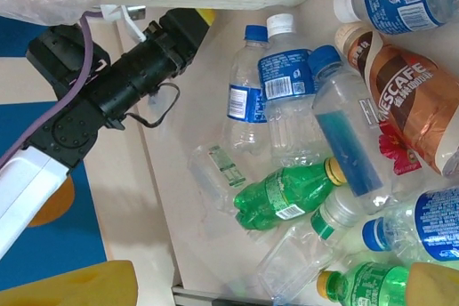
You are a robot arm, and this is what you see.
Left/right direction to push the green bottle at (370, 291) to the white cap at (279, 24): left.
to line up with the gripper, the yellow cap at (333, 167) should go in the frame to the left.
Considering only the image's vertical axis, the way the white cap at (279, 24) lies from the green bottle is up.
